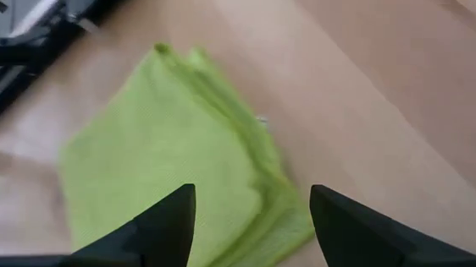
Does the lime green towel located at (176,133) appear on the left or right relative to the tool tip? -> left
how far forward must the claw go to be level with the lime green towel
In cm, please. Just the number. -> 8.5
